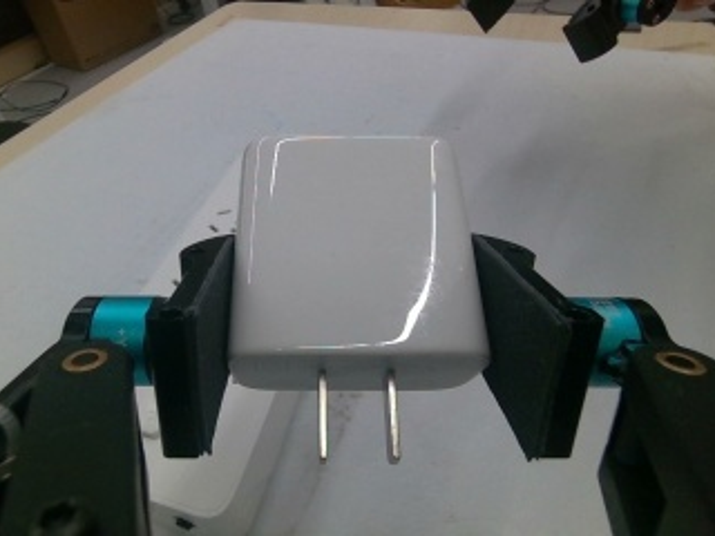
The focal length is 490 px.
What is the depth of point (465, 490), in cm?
18.5
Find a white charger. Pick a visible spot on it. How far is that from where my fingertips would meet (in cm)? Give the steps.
Where the fingertips would meet: at (349, 300), depth ≈ 11.4 cm
White charger: at (358, 307), depth ≈ 8.0 cm
Forward = object depth − fingertip depth = 8.0 − 11.4 = -3.4 cm
Right of the fingertips ≈ -0.1 cm
Down from the fingertips ≈ -0.1 cm
Straight-line distance = √(forward² + right² + down²) = √((-3.4)² + (-0.1)² + (-0.1)²) = 3.4 cm
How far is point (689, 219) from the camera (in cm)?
27.0
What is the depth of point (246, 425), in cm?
18.4
